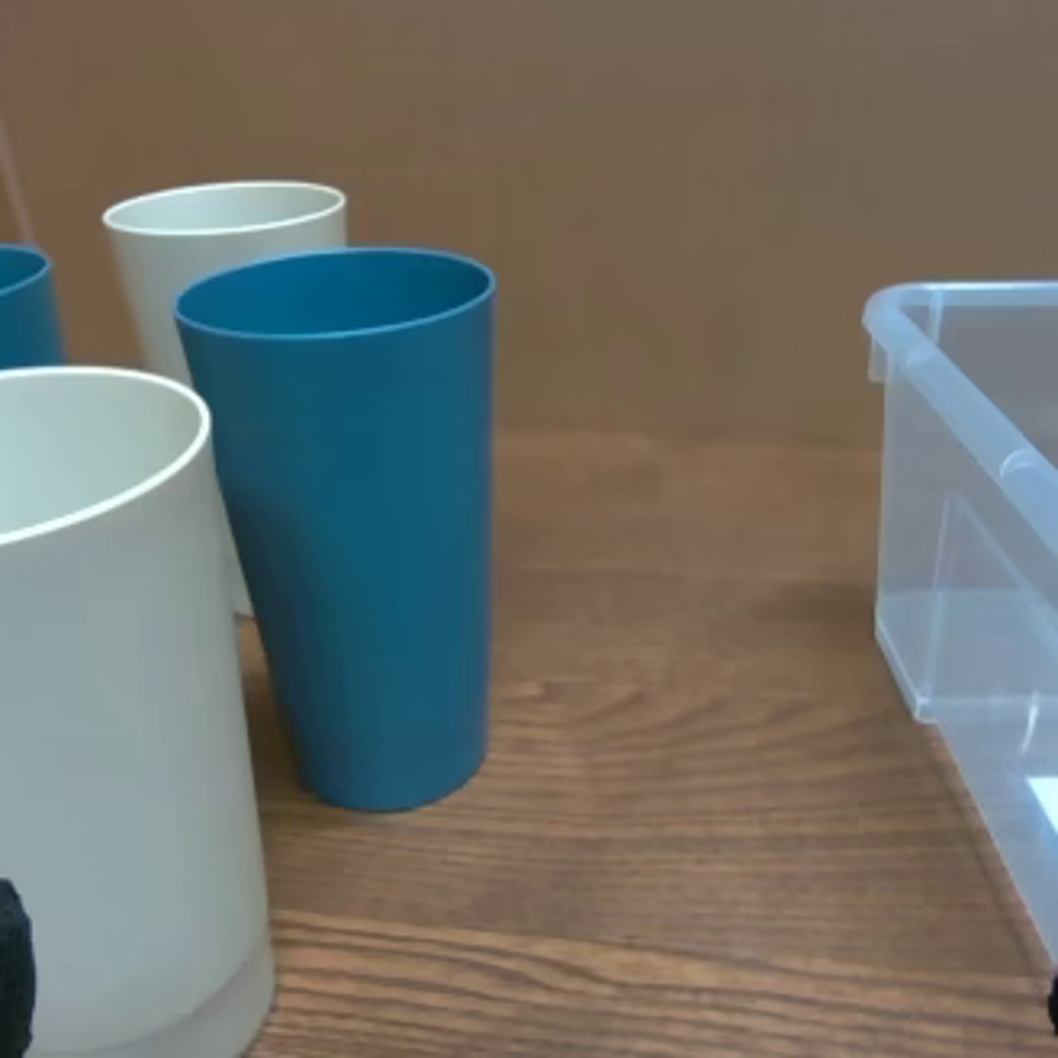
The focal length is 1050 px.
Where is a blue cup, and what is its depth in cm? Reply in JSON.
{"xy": [339, 336], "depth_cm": 25.5}
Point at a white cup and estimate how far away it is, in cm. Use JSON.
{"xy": [53, 483], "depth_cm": 24.6}
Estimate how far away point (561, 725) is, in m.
0.385
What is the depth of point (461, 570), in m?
0.313
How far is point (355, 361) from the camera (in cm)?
25.9
